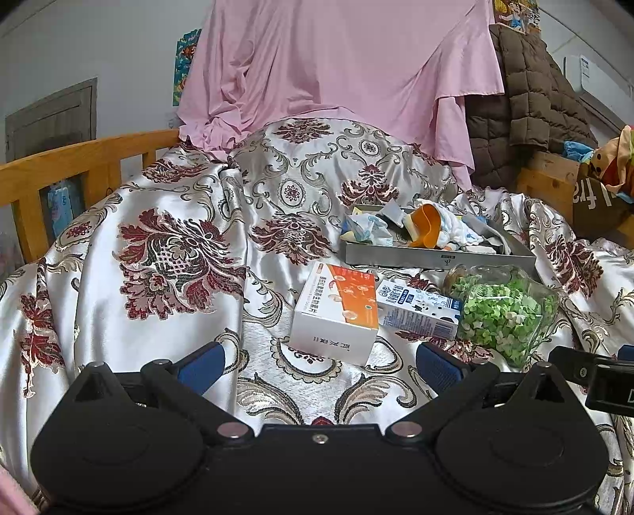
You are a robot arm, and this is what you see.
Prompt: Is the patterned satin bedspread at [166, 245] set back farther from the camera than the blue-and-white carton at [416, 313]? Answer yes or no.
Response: no

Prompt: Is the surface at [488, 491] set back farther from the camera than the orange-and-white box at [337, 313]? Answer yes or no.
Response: no

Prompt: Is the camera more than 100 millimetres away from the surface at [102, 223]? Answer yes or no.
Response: yes

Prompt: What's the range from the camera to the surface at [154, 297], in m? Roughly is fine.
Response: About 0.23 metres.

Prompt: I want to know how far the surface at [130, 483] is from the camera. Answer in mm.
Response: Around 35 millimetres.

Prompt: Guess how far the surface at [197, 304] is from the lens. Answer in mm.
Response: Roughly 250 millimetres from the viewpoint.

